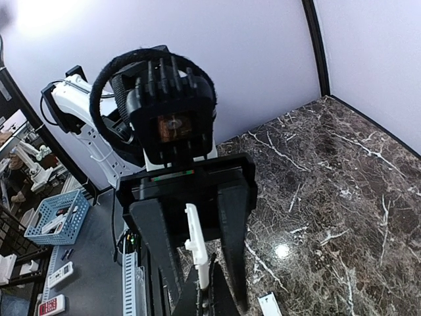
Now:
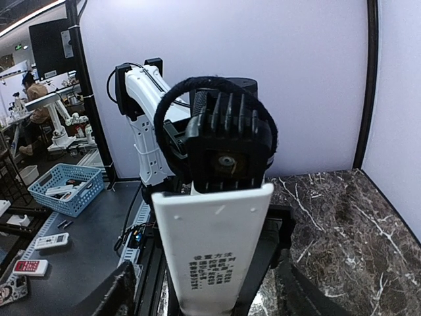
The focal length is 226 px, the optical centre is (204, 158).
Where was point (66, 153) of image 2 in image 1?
[50, 186]
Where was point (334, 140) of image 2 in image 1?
[292, 75]
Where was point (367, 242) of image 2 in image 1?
[357, 168]
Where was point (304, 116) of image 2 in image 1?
[251, 62]
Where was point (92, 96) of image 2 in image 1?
[43, 126]
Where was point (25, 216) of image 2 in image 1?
[31, 261]
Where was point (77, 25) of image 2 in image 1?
[3, 66]
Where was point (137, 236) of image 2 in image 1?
[131, 240]
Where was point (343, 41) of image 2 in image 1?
out of view
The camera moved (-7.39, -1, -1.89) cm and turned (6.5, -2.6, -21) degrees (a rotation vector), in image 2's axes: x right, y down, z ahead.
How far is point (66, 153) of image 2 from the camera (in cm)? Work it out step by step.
In image 1: (50, 186)
Lens distortion: too large to triangulate
Estimated depth ≈ 119.8 cm
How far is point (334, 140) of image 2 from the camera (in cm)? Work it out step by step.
In image 1: (292, 75)
Lens distortion: too large to triangulate
Estimated depth ≈ 76.7 cm
